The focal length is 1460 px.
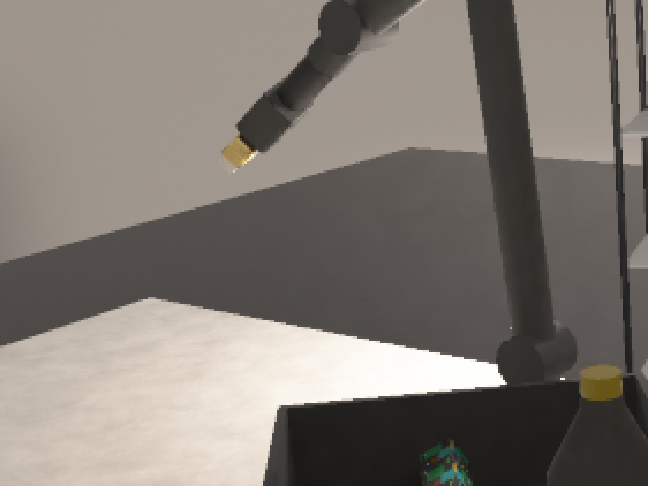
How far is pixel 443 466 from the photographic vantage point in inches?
59.07

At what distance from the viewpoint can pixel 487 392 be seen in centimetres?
157.3

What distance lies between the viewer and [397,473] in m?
1.60

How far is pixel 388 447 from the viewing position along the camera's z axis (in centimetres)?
159.2
